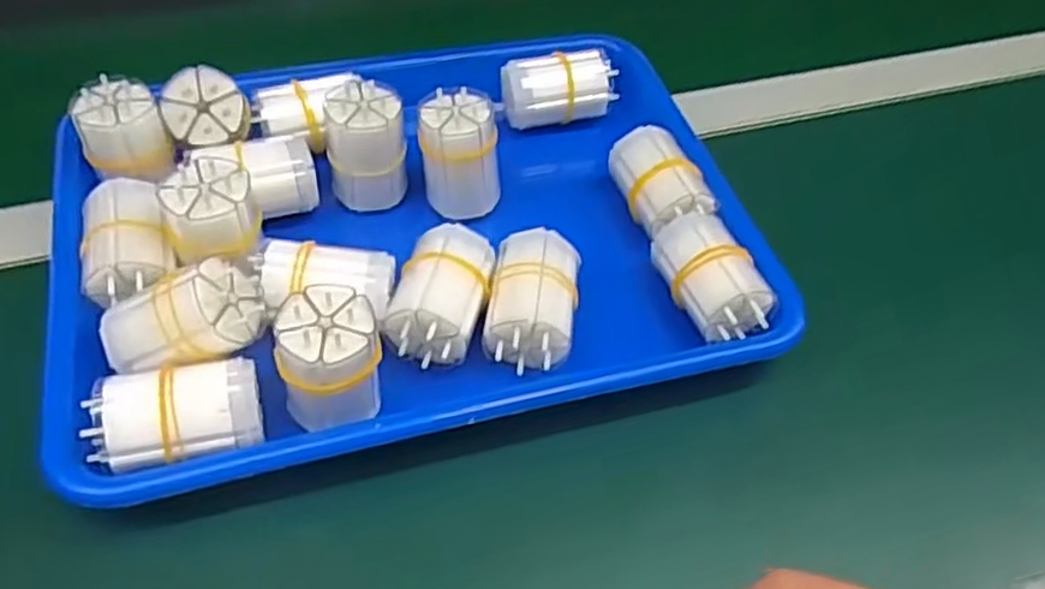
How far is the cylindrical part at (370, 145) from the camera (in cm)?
42.6
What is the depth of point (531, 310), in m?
0.366
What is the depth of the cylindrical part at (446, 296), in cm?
38.0
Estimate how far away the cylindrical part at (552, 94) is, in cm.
48.3
